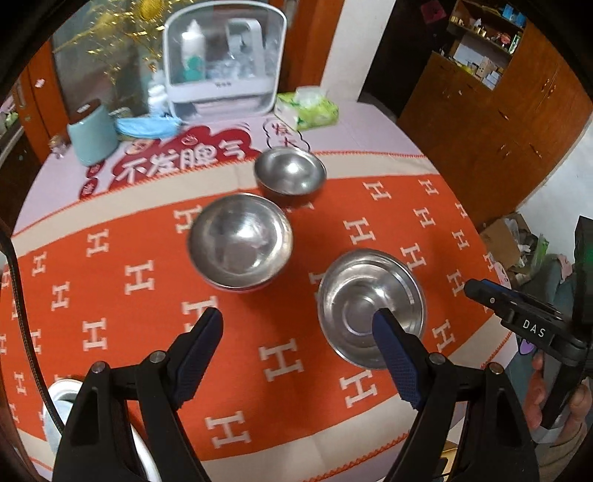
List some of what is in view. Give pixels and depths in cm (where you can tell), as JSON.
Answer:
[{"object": "green tissue pack", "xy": [308, 108], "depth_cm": 44.2}, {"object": "blue cloth", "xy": [148, 126], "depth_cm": 37.2}, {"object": "teal canister", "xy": [93, 134]}, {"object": "orange tablecloth", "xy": [111, 304], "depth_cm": 23.5}]

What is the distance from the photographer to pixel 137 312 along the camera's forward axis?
24.1 centimetres

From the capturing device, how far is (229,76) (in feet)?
1.19

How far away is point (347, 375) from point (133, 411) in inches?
11.17

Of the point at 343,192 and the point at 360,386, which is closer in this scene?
the point at 360,386

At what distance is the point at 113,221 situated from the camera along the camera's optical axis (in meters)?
0.29

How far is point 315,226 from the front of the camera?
1.156 ft

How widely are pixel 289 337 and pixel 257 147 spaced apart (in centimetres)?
35.8

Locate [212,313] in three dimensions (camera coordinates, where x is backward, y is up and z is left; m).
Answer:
(-0.105, -0.031, 0.041)

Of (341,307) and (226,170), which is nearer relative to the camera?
(341,307)

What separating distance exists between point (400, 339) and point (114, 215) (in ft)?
1.39

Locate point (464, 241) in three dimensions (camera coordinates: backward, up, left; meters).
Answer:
(-0.410, 0.023, -0.382)

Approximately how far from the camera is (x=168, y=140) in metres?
0.40

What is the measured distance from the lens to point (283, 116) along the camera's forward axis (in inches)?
18.63

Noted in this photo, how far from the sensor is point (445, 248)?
15.21 inches

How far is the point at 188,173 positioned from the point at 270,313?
284 millimetres

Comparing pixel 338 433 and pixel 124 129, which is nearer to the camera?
pixel 338 433

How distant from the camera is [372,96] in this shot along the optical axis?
2522mm
